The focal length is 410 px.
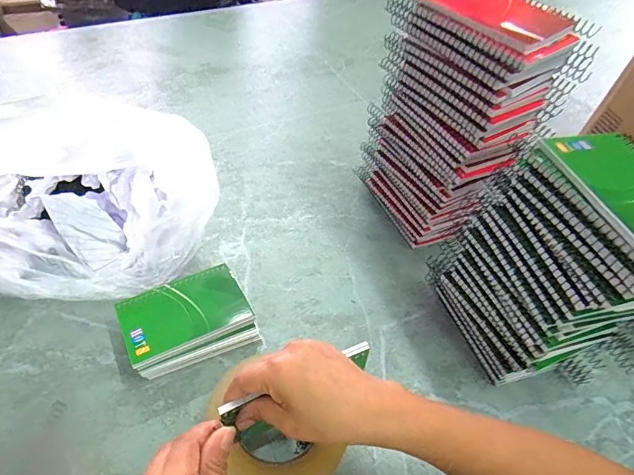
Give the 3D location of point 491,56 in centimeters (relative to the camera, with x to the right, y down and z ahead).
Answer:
(15.1, -15.7, 37.9)

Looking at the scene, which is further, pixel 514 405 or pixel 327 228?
pixel 327 228

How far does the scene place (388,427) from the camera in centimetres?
26.1

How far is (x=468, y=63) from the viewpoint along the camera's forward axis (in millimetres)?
399

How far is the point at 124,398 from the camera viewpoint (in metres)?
0.412

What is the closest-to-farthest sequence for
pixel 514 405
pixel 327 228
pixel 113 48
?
1. pixel 514 405
2. pixel 327 228
3. pixel 113 48

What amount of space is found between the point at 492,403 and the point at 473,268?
14.8cm

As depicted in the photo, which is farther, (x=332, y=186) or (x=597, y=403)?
(x=332, y=186)

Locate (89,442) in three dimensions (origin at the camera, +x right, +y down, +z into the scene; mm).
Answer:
(-225, 202, 379)

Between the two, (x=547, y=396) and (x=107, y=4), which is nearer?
(x=547, y=396)

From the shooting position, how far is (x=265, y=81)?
2.843ft

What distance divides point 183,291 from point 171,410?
126 mm

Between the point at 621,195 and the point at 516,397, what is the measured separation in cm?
23.0

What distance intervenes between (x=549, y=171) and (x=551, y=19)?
149mm

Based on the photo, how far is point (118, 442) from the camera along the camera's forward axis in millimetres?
383

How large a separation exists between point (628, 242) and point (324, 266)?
1.075 feet

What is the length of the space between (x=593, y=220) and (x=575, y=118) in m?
0.614

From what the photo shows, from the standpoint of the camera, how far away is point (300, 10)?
1.099m

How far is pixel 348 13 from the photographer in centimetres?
110.7

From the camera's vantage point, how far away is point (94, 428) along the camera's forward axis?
38.8cm

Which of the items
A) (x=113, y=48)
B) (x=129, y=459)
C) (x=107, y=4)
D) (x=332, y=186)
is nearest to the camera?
(x=129, y=459)

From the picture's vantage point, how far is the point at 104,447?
0.379 m

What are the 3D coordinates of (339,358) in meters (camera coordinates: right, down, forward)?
(0.016, 0.087, 0.291)
